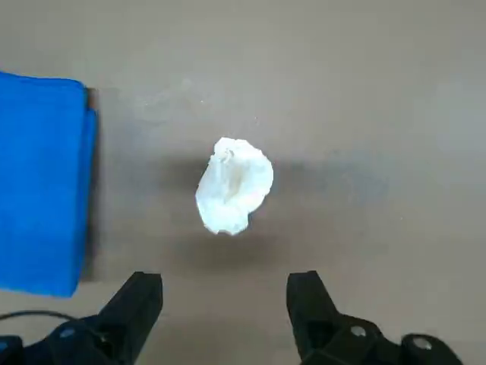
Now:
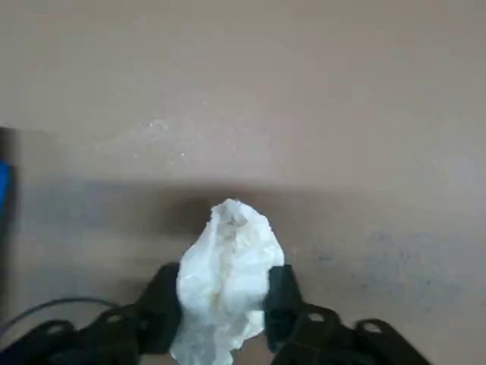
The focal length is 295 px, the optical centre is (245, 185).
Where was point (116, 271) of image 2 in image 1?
[164, 179]
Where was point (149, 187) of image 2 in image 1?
[182, 125]
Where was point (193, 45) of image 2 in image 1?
[205, 27]
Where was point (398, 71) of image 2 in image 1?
[346, 39]
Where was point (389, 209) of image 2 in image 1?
[340, 135]
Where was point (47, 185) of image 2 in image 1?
[118, 126]
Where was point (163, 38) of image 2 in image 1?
[185, 24]
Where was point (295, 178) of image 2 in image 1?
[276, 116]
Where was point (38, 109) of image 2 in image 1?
[108, 76]
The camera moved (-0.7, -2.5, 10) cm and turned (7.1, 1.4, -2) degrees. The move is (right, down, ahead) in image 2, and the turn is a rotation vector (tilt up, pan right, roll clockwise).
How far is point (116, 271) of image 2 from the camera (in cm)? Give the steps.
Match in image 1: (164, 179)
Lens distortion: small
Without the rotation = (164, 179) rotated by (-7.1, -1.4, 2) degrees = (155, 213)
Shift in y = 213 − 271 = -58 px
Pixels from centre = 213 − 185 = 28 px
Depth = (focal length × move down − pixels from centre × move ahead) ÷ shift = (295 × (-2.5) − 28 × 10) ÷ (-58) = (-737.5 − 280) ÷ (-58) = -1017.5 ÷ (-58) = 17.5 cm
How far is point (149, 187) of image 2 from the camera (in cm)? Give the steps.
Match in image 1: (182, 125)
Lens distortion: small
Without the rotation = (182, 125) rotated by (-7.1, -1.4, 2) degrees = (177, 160)
Shift in x = 177 − 149 = 28 px
Pixels from centre = 177 − 245 = -68 px
Depth = (focal length × move right − pixels from centre × move ahead) ÷ shift = (295 × (-0.7) − (-68) × 10) ÷ 28 = (-206.5 − (-680)) ÷ 28 = 473.5 ÷ 28 = 16.9 cm
